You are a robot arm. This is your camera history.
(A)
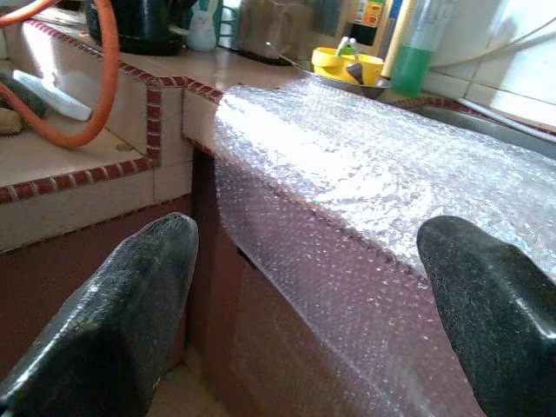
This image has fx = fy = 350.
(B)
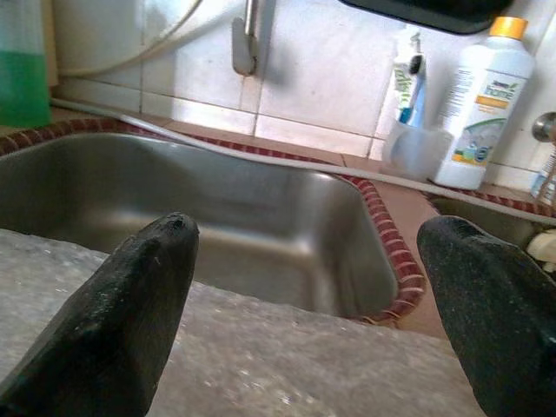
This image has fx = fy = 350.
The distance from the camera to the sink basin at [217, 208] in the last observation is 53.5cm.
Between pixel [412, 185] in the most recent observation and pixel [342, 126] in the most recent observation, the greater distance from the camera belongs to pixel [342, 126] in the most recent observation.
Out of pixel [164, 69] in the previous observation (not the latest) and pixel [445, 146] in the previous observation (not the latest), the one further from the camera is pixel [164, 69] in the previous observation (not the latest).
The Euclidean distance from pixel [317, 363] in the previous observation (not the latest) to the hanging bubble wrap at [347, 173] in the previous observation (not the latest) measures 30.0cm.
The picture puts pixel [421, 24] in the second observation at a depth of 50.1cm.
